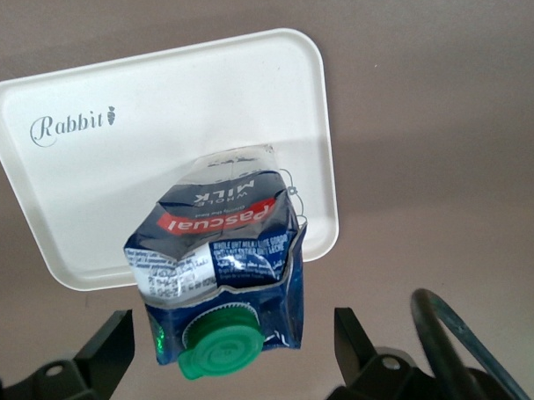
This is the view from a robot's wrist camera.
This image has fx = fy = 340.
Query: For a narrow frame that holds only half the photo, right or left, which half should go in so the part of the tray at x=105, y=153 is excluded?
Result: right
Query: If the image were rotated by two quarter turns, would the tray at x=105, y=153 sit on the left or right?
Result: right
